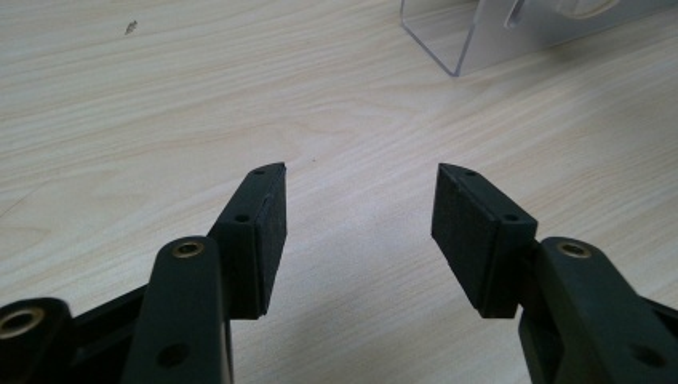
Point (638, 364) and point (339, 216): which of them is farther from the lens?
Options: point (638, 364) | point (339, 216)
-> point (339, 216)
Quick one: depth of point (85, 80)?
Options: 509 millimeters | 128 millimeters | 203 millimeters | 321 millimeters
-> 203 millimeters
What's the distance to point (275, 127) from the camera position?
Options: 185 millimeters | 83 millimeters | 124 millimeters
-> 185 millimeters
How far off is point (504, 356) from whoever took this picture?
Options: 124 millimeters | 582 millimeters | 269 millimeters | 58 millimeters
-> 124 millimeters
